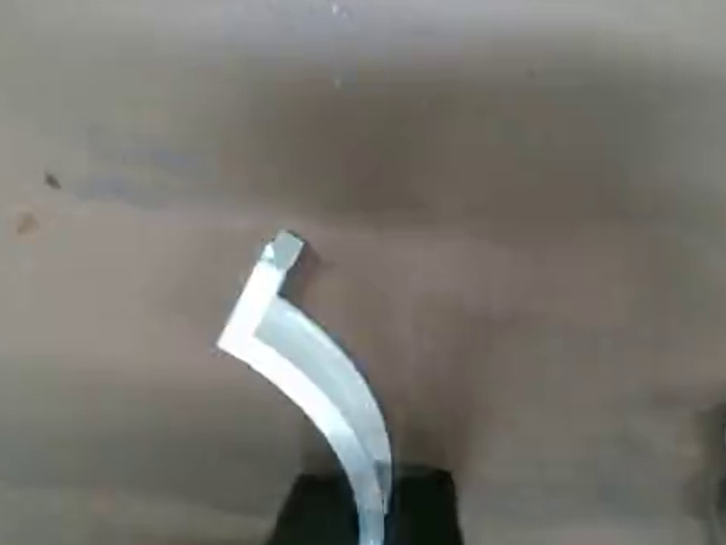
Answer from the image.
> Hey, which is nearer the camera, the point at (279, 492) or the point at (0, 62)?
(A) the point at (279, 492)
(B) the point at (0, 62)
B
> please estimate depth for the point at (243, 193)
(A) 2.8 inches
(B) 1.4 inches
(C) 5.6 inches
C
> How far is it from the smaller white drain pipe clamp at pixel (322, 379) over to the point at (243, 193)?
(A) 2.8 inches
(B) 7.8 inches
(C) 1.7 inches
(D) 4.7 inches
C
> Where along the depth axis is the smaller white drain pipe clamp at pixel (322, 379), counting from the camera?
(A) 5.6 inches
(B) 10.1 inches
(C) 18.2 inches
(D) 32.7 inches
A
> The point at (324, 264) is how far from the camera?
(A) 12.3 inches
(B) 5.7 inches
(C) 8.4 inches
B
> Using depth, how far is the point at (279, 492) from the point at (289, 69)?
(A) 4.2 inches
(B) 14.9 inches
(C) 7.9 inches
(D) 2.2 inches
A
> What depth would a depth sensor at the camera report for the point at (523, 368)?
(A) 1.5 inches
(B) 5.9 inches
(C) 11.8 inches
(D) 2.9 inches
B
